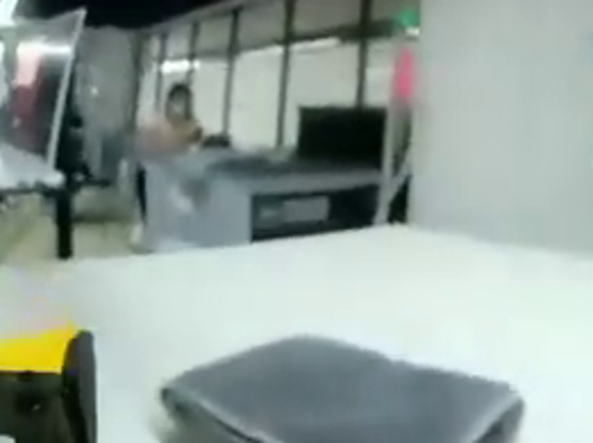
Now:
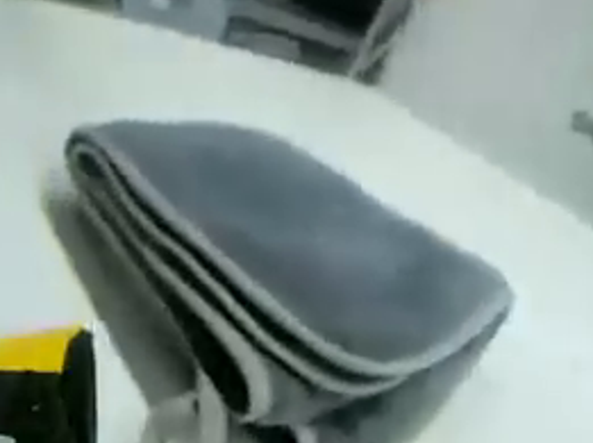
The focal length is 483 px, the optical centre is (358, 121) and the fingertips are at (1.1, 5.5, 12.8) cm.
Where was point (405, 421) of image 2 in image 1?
out of view
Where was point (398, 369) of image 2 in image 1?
out of view
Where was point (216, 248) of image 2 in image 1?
[277, 441]
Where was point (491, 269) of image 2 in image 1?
[489, 382]
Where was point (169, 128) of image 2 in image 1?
[226, 365]
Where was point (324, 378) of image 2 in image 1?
out of view
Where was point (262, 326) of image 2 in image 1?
out of view
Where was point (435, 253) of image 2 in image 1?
[441, 386]
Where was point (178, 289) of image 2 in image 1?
out of view
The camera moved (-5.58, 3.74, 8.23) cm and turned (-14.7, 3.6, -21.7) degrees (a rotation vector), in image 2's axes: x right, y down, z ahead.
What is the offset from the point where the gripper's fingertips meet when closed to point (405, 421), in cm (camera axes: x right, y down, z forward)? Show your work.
Match in image 1: out of view, so can't triangulate
Estimated depth ≈ 17.7 cm
Right of the camera ≈ 2.0 cm
Down from the camera ≈ 12.8 cm
Offset = (right, down, depth) − fingertips = (2.0, 12.8, 17.7) − (1.1, 5.5, 12.8) = (0.9, 7.3, 4.9) cm
Would closing now pinch that exact spot? no
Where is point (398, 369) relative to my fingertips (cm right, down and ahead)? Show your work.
Match in image 1: out of view, so can't triangulate
Estimated depth ≈ 13.4 cm
Right of the camera ≈ 1.2 cm
Down from the camera ≈ 7.6 cm
Offset = (right, down, depth) − fingertips = (1.2, 7.6, 13.4) − (1.1, 5.5, 12.8) = (0.1, 2.1, 0.6) cm
Would closing now pinch that exact spot? no
